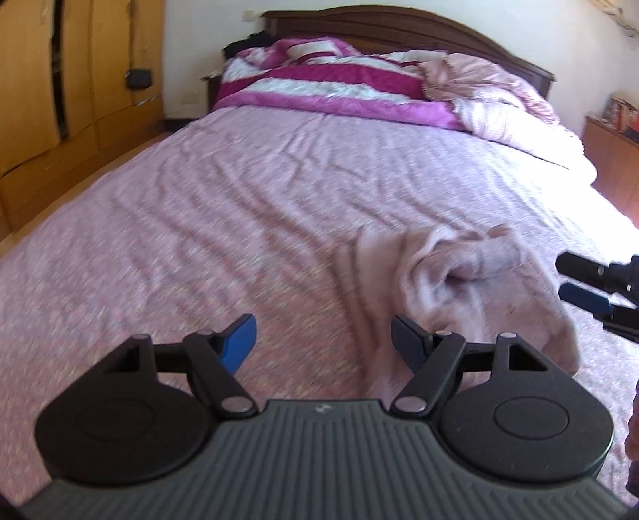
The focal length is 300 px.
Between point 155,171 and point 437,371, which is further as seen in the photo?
point 155,171

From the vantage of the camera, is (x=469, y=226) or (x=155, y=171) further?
(x=155, y=171)

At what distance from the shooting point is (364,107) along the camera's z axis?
1.090 meters

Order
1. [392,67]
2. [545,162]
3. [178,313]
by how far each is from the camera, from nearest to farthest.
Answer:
[178,313] < [545,162] < [392,67]

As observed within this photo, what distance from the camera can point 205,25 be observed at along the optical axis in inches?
68.05

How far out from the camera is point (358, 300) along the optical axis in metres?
0.279

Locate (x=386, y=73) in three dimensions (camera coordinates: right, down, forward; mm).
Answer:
(343, -942, 1412)

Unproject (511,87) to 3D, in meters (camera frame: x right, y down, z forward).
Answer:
(0.914, -0.771, 1.086)

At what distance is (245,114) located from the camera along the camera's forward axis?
102.0 cm

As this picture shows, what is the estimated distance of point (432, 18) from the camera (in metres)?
1.473

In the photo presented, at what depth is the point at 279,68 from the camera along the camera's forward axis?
1538 mm

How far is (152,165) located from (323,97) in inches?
31.69

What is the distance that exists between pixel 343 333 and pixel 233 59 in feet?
6.580

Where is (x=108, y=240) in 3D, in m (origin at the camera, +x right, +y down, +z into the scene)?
(-0.299, -0.007, 0.332)

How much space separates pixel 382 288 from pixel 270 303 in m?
0.110

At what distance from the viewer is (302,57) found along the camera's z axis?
58.92 inches

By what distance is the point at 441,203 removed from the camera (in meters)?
0.510

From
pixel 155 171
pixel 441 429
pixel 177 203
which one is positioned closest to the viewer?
pixel 441 429

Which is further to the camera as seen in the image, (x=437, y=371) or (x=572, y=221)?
(x=572, y=221)

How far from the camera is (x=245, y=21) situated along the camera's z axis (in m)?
1.701

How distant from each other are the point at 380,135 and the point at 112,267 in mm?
832

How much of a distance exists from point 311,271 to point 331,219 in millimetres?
122

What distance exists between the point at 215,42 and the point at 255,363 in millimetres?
2447
